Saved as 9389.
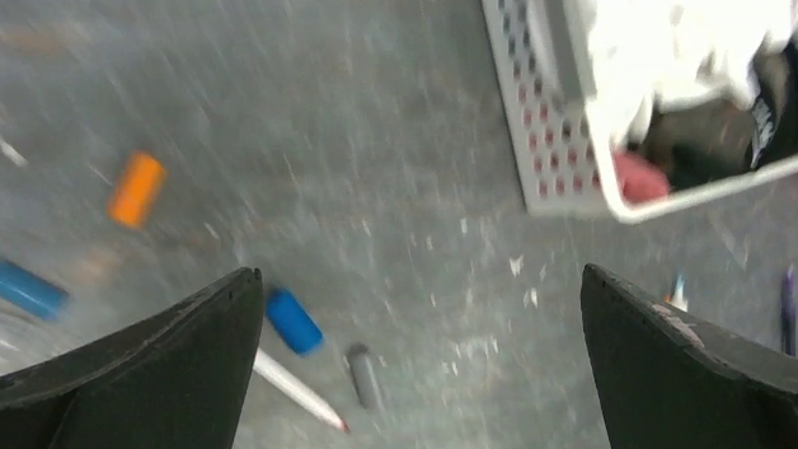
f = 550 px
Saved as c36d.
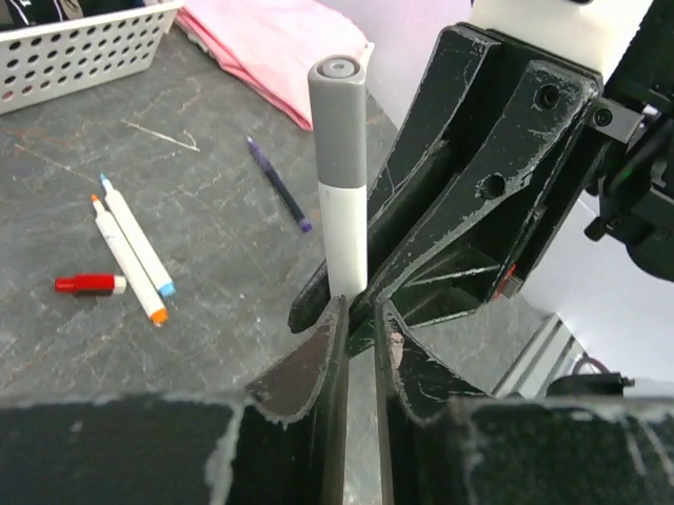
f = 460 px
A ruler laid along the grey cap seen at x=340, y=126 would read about 1.2 inches.
